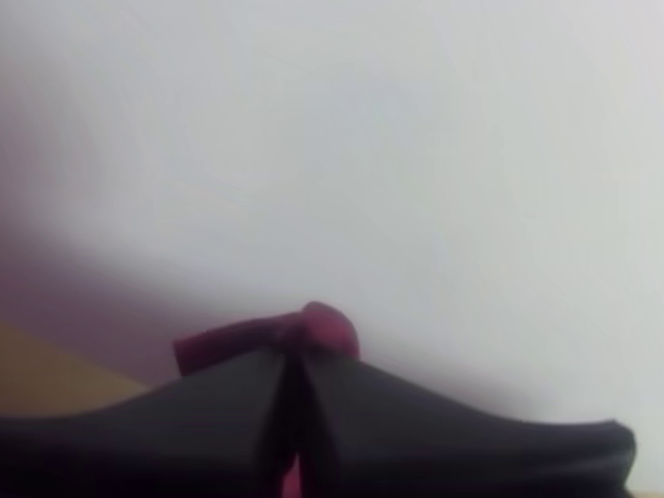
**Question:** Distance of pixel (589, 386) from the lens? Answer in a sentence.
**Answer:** It's 33.4 cm away.

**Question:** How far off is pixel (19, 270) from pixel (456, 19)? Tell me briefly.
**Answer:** About 30.5 cm.

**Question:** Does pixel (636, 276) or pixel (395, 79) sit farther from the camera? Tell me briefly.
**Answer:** Pixel (636, 276), by depth.

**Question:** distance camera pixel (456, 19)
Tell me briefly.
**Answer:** Somewhere near 19.7 cm.

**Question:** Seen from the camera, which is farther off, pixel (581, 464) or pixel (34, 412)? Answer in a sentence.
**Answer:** The farther one is pixel (34, 412).

